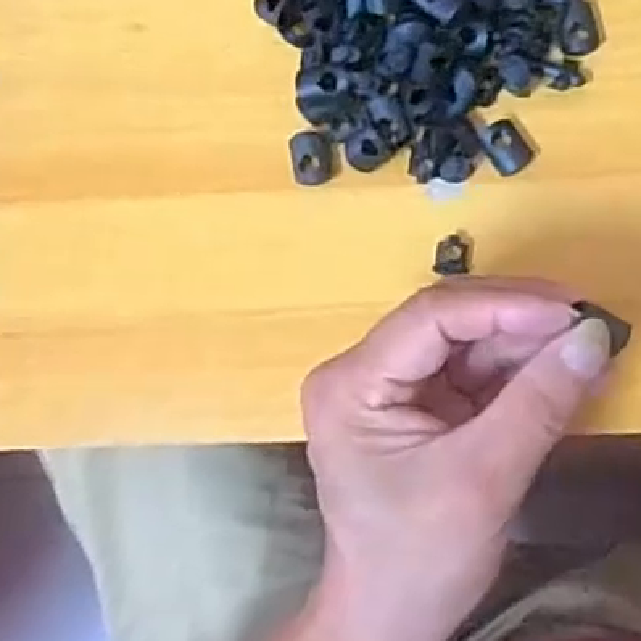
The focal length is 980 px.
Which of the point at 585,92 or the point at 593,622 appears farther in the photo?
the point at 593,622

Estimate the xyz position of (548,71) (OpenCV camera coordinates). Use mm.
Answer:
(87, -95, 362)

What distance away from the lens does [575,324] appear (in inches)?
11.37

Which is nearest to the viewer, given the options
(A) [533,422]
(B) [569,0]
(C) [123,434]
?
(A) [533,422]

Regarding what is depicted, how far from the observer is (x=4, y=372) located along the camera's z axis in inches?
16.14

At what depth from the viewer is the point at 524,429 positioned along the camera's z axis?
285 millimetres

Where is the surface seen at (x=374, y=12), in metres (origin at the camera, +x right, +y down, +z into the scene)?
(0.020, -0.117, 0.364)

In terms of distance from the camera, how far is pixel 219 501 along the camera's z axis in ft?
1.455

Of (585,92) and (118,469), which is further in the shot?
(118,469)

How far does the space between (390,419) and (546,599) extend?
0.625 feet

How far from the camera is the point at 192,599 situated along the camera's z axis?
45.3cm

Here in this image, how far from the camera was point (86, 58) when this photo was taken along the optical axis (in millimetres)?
403

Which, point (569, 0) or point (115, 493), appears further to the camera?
point (115, 493)

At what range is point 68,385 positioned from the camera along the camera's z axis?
1.359ft

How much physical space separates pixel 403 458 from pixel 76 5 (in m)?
0.236

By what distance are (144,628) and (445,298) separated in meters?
0.243

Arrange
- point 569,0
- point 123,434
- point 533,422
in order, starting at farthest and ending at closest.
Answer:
point 123,434, point 569,0, point 533,422

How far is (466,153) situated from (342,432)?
0.129 m

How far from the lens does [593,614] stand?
425 millimetres

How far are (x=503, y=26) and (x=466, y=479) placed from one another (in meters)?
0.173

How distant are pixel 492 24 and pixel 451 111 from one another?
36mm

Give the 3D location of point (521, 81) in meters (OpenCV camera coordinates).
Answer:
(0.076, -0.091, 0.359)

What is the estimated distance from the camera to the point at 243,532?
0.446 m
